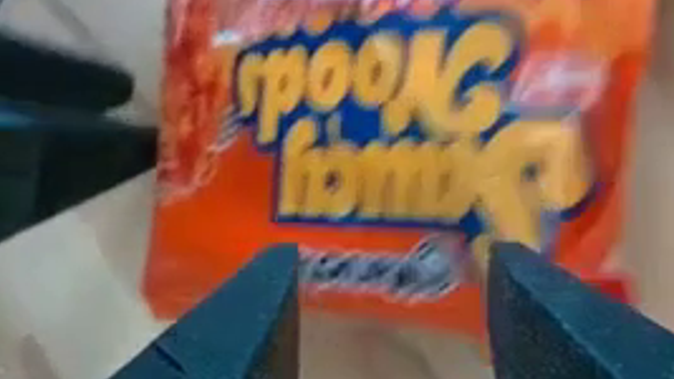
Roughly how far is the spot at pixel <650, 64> from the spot at pixel <51, 175> in the actual scene? -> 14.4 cm
does the spot at pixel <208, 253> sit further than 9 cm away from the lens -> Yep
How far away does the spot at pixel <397, 301> sit from the point where this was shot? -> 16.8 cm
please estimate depth for the spot at pixel <400, 294> -> 16.8 cm
I'm wondering how far the spot at pixel <208, 253> is from the spot at pixel <397, 301>. -> 5.7 cm
Is it the spot at pixel <114, 59> or the spot at pixel <650, 64> that's closer to the camera? -> The spot at pixel <650, 64>
